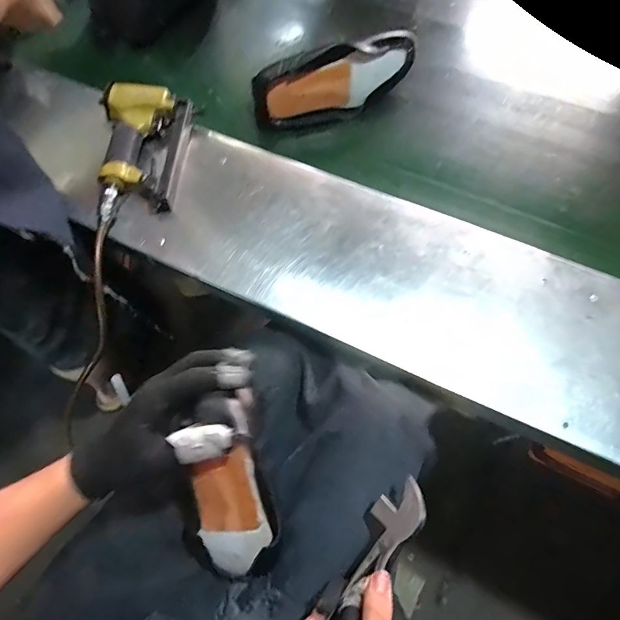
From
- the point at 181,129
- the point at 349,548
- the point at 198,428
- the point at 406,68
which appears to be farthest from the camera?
the point at 406,68

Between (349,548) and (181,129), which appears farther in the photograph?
(181,129)

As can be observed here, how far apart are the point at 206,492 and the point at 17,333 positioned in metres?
0.529

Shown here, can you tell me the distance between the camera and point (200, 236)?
21.86 inches

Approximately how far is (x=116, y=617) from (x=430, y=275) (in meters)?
0.490

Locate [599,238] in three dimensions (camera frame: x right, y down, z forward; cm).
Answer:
(39.9, -9.8, 57.1)

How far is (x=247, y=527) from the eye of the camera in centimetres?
38.5

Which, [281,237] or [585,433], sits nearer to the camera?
[585,433]

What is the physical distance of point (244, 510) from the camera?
38.1 cm

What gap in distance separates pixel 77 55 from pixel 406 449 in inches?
34.00

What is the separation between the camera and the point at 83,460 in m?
0.341

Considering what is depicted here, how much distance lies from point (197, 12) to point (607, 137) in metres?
0.753

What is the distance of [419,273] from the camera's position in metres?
0.520

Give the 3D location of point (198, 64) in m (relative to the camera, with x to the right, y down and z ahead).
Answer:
(-0.219, -0.485, 0.818)

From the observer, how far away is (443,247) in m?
0.536

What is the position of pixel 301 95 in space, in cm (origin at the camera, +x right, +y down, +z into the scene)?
(-1.4, -33.2, 64.1)

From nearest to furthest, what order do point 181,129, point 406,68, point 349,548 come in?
point 349,548 → point 181,129 → point 406,68

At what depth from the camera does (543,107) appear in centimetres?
68.1

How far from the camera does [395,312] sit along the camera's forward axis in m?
0.501

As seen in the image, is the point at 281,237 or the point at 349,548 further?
the point at 281,237

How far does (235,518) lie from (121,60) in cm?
80.9

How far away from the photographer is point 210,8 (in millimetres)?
791

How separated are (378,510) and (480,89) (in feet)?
2.229
